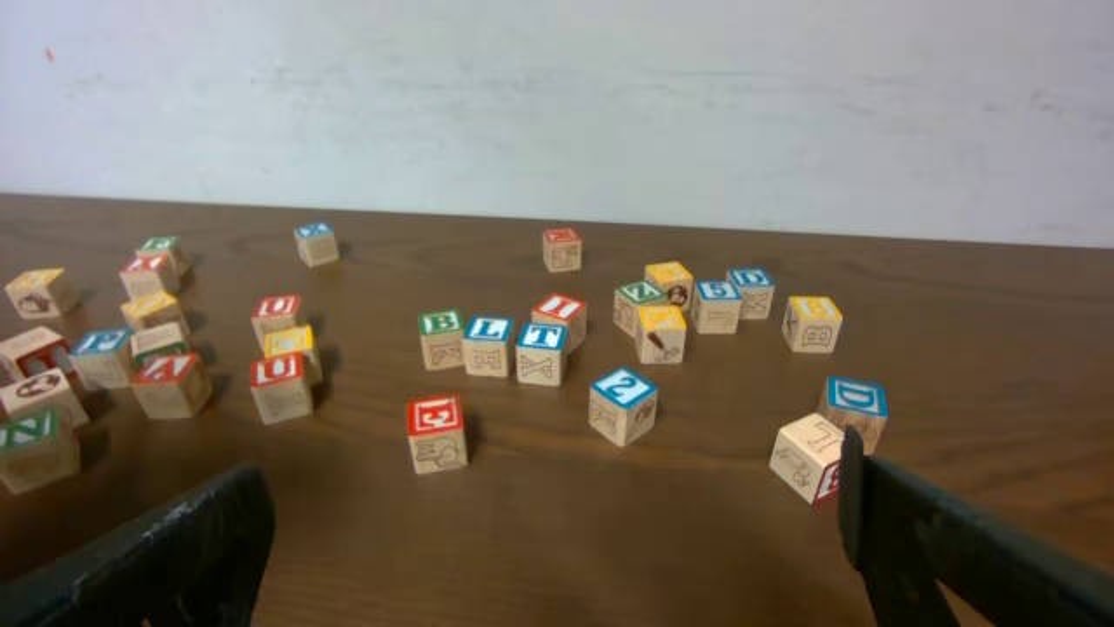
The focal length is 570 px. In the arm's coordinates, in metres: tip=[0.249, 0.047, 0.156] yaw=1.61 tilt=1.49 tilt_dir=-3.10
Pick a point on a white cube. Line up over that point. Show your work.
White cube: at (810, 457)
Where the gripper would land: below the image
Error right in the image: about 0.126 m
Error up in the image: about 0.149 m
Image right, in the arm's axes = (cos(yaw), sin(yaw)) = (cos(1.61), sin(1.61)) = (-0.039, 0.999)
Image up, in the arm's axes = (-sin(yaw), cos(yaw)) = (-0.999, -0.039)
Move = error right * image right + error up * image up = 0.126 * (-0.039, 0.999) + 0.149 * (-0.999, -0.039) = (-0.154, 0.120) m
New position = tip + move = (0.249, 0.047) + (-0.154, 0.120) = (0.095, 0.167) m
Length of the move = sqrt((-0.154)^2 + 0.120^2) = 0.195 m
Lined up before moving (within 0.02 m)? 0.195 >= 0.02, so no
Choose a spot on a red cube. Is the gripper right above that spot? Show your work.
Red cube: at (436, 432)
Where the gripper would land: below the image
Error right in the image: about -0.069 m
Error up in the image: about 0.167 m
Image right, in the arm's axes = (cos(yaw), sin(yaw)) = (cos(1.61), sin(1.61)) = (-0.039, 0.999)
Image up, in the arm's axes = (-sin(yaw), cos(yaw)) = (-0.999, -0.039)
Move = error right * image right + error up * image up = -0.069 * (-0.039, 0.999) + 0.167 * (-0.999, -0.039) = (-0.164, -0.075) m
New position = tip + move = (0.249, 0.047) + (-0.164, -0.075) = (0.085, -0.028) m
Length of the move = sqrt((-0.164)^2 + (-0.075)^2) = 0.180 m
Lined up (within 0.02 m)? 0.180 >= 0.02, so no
